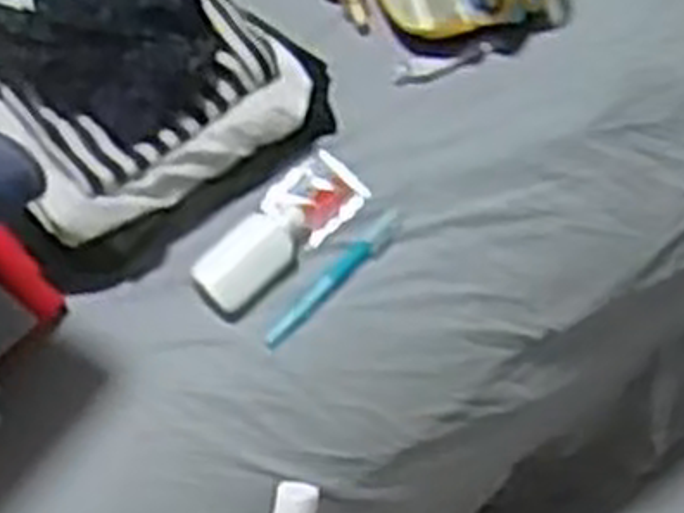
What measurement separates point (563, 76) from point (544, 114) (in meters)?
0.041

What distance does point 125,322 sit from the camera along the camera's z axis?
102.6 centimetres

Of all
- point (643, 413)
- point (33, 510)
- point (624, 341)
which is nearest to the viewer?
point (33, 510)

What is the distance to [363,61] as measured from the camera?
1.127 meters

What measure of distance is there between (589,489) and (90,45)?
2.420ft

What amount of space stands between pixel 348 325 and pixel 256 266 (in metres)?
0.086

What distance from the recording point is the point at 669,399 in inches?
56.12

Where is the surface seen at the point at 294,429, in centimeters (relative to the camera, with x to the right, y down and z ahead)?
(-3.6, 12.9, 102.0)

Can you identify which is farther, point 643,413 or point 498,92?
point 643,413

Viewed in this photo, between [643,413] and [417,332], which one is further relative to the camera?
[643,413]

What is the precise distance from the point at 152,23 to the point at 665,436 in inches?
29.87

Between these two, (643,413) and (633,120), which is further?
(643,413)

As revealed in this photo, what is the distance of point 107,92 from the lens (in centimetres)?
102.2

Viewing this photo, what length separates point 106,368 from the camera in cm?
100.5

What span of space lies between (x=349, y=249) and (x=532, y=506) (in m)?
0.469

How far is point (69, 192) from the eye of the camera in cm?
101.2

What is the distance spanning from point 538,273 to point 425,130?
147 millimetres

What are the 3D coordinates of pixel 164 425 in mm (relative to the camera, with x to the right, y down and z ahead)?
(-131, 125, 1006)

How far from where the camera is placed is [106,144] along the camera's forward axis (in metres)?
1.028

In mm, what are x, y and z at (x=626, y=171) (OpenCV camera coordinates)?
(232, -69, 1105)

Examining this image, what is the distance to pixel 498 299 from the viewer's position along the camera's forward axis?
1080 mm

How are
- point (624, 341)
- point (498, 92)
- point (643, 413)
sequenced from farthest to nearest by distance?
point (643, 413), point (624, 341), point (498, 92)

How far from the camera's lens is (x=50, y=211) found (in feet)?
3.285
